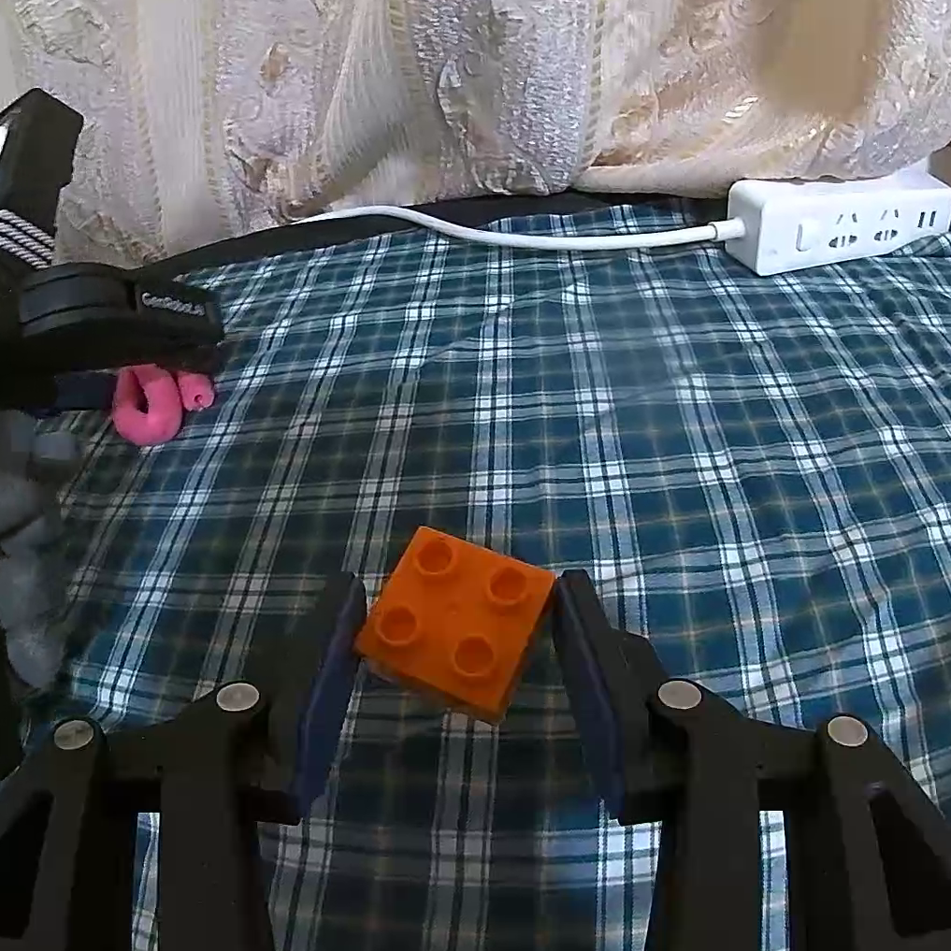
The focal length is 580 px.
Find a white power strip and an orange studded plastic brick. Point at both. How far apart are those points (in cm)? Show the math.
White power strip: at (795, 223), depth ≈ 24.3 cm
Orange studded plastic brick: at (452, 625), depth ≈ 10.5 cm
Gap across the image ≈ 22.2 cm
Depth gap = 24.3 - 10.5 = 13.8 cm
Total distance = √(gap across the image² + depth gap²) = √(22.2² + 13.8²) = 26.1 cm
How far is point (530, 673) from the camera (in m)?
0.138
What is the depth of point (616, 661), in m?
0.081
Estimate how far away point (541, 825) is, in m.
0.108
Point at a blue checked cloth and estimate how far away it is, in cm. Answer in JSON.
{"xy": [868, 485], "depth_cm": 15.9}
